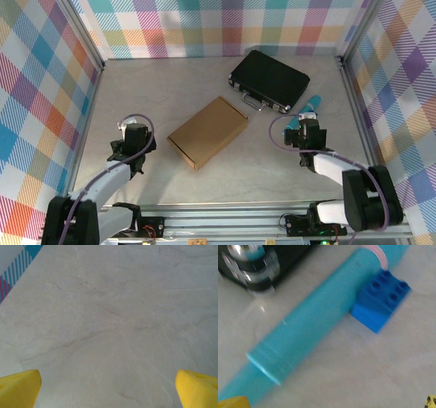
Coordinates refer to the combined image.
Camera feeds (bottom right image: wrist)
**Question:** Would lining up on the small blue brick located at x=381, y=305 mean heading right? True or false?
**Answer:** True

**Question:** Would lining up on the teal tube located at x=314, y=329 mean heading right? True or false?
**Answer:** False

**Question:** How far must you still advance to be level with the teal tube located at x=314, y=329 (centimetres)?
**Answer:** Approximately 5.0 cm

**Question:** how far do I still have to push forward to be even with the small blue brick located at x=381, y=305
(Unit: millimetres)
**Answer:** Approximately 65 mm

